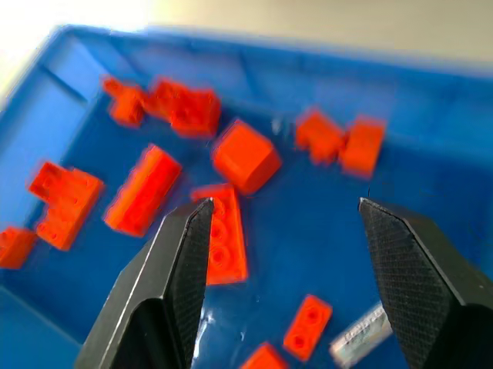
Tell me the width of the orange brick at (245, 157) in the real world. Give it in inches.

approximately 1.6in

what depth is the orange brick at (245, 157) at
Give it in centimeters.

approximately 19.7cm

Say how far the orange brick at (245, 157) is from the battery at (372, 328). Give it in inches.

approximately 4.8in

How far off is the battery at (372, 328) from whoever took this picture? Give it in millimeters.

approximately 156mm

